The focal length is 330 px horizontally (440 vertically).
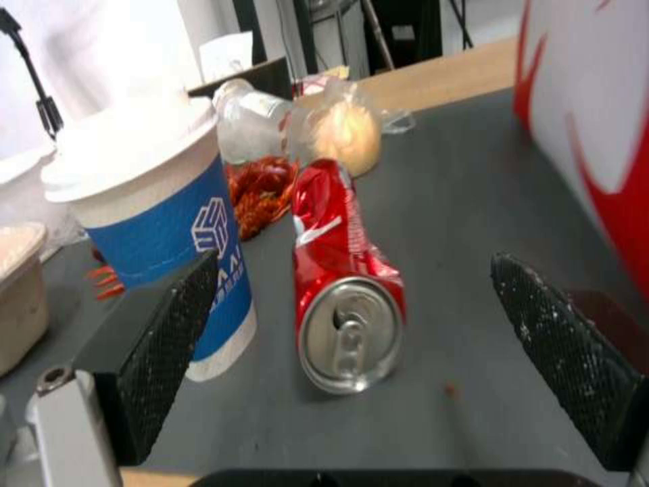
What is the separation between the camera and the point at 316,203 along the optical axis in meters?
0.235

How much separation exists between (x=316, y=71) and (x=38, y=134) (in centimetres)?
95.2

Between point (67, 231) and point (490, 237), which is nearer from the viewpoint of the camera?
point (490, 237)

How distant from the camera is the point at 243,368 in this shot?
0.209 metres

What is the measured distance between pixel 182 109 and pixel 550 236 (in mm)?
232

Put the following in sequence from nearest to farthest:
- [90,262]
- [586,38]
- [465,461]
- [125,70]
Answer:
[465,461] < [586,38] < [90,262] < [125,70]

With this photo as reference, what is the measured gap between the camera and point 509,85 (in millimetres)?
424

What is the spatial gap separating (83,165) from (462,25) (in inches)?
96.36

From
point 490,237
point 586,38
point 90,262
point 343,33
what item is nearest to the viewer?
point 586,38

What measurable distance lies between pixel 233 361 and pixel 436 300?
13.3 cm

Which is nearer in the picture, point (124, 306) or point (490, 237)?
point (124, 306)

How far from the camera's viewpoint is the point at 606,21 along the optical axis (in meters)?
0.155

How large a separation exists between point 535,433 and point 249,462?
5.20 inches

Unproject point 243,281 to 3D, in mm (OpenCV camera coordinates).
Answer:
(-54, 19, 218)

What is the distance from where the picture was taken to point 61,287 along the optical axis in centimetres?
36.6

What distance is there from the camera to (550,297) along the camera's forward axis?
0.090 metres

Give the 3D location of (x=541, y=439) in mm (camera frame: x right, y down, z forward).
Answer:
(89, 61, 134)

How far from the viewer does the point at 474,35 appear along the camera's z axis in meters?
2.320

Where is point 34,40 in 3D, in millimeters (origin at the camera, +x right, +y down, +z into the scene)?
(-714, -371, 797)

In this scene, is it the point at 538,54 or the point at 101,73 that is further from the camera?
the point at 101,73

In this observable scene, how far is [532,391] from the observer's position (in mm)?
149

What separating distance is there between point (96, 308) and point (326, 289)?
10.58 inches

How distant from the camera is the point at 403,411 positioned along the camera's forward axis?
0.524 feet
